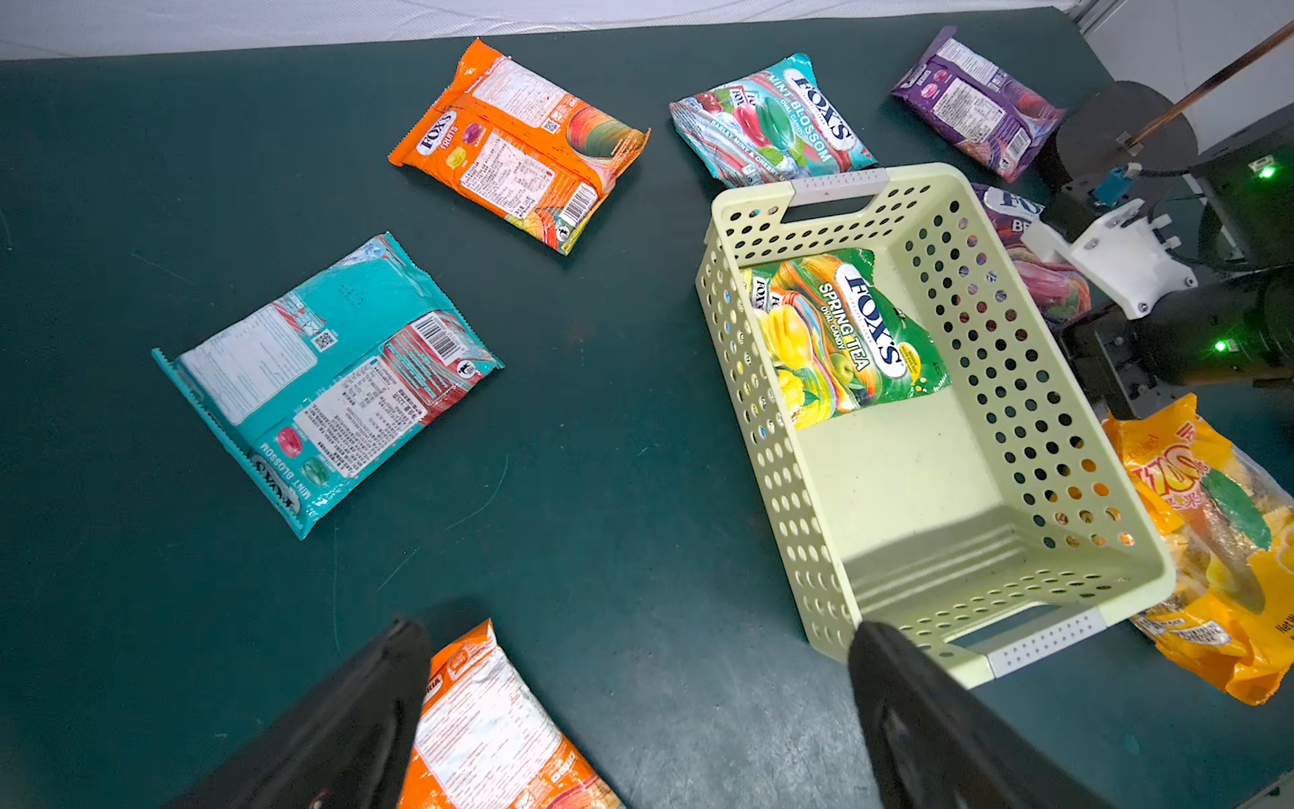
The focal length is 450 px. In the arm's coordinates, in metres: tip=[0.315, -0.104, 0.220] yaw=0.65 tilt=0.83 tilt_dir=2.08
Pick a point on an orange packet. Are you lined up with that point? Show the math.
Orange packet: at (490, 723)
Going straight down, the gripper lands at: (590, 595)
Gap right in the picture ≈ -0.053 m
Gap up in the picture ≈ -0.058 m
Picture right, in the arm's axes = (cos(yaw), sin(yaw)) = (cos(0.65), sin(0.65)) = (0.796, 0.605)
Picture up, in the arm's axes = (-sin(yaw), cos(yaw)) = (-0.605, 0.796)
Move = gap right · picture right + gap up · picture up = -0.053 · (0.796, 0.605) + (-0.058) · (-0.605, 0.796) = (-0.007, -0.078) m
Goal = tip + move = (0.315, -0.104) + (-0.007, -0.078) = (0.308, -0.182) m
Length of the move = √((-0.007)² + (-0.078)²) = 0.078 m
Lined up (within 0.02 m)? 0.078 ≥ 0.02, so no
